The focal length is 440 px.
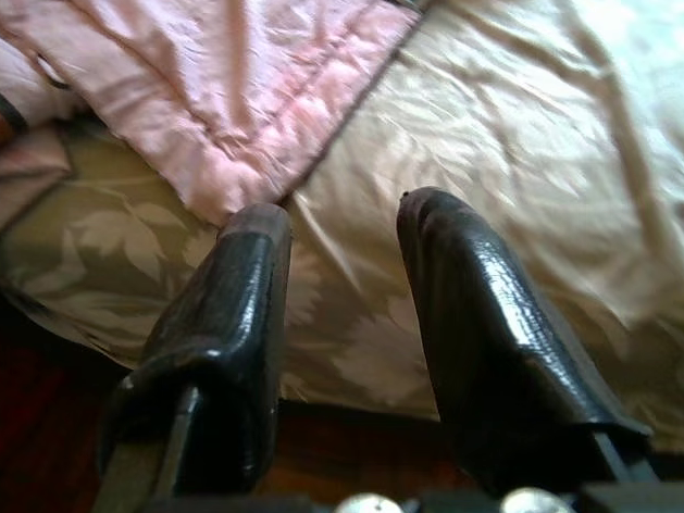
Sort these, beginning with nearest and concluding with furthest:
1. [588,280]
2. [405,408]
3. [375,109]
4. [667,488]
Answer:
[667,488], [588,280], [375,109], [405,408]

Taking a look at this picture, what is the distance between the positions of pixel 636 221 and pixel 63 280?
45.6 centimetres

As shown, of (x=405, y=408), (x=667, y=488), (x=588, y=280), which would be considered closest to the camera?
(x=667, y=488)

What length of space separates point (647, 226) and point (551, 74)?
0.555 feet

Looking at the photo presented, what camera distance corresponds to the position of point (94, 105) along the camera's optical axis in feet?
1.046

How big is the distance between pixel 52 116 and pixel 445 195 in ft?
1.144

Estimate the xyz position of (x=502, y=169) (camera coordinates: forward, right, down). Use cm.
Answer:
(32.9, 12.2, -6.7)

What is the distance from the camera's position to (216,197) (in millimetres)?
300

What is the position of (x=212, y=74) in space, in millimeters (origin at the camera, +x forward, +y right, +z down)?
(344, -105, -147)

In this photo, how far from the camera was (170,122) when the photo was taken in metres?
0.323

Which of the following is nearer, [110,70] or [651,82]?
[110,70]

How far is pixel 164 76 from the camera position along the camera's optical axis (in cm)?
33.3

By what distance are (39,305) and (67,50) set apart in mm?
240

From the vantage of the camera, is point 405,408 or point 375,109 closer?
point 375,109

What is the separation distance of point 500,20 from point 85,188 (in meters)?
0.425

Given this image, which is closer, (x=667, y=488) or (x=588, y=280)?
(x=667, y=488)

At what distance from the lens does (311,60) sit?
376 mm

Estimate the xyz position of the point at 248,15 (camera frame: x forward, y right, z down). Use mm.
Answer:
(372, -82, -210)

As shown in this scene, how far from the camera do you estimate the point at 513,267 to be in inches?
2.57

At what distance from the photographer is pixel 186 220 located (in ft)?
1.059

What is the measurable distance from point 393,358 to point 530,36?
0.341 metres

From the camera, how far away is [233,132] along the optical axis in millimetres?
325

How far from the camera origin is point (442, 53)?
1.335ft
